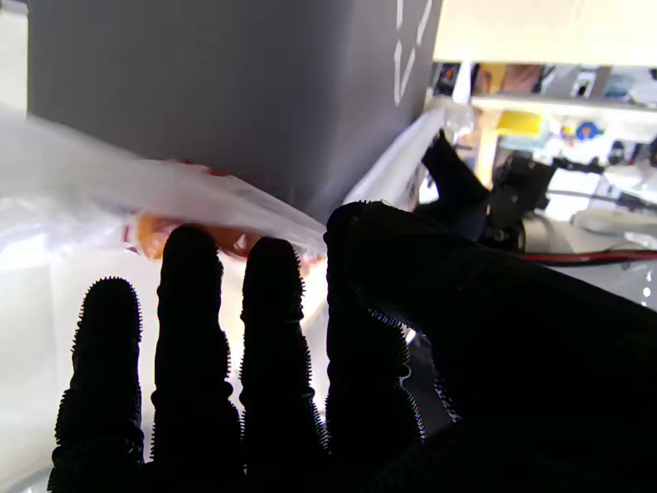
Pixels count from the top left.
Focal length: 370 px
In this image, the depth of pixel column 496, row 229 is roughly 0.32 m.
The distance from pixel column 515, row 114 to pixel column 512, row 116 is 0.02 m.
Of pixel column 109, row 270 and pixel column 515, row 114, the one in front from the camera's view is pixel column 109, row 270.
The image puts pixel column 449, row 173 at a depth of 0.26 m.
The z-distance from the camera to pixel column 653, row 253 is 0.31 m.
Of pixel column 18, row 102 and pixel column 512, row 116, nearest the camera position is pixel column 18, row 102.
